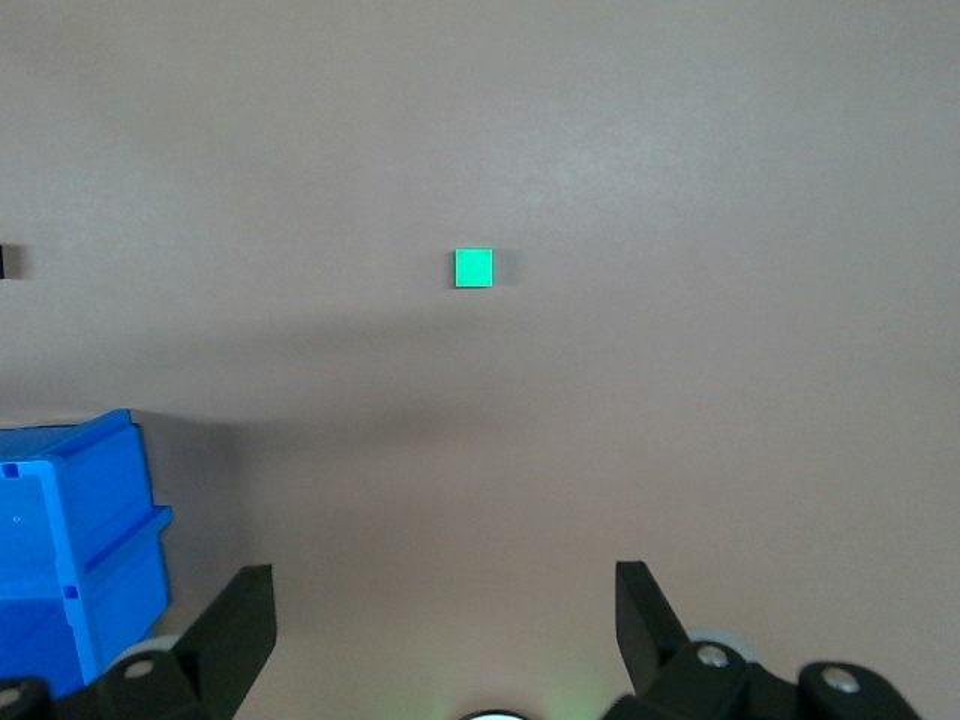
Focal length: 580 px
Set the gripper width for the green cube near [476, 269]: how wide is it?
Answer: The green cube near [476, 269]: about 3.5 centimetres.
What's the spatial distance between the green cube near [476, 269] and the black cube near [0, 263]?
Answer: Just about 49.1 centimetres.
